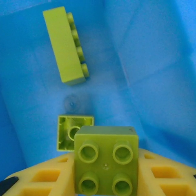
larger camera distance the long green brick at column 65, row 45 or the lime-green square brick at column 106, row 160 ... long green brick
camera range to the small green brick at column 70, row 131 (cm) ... 14.5
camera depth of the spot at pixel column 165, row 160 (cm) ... 7.4
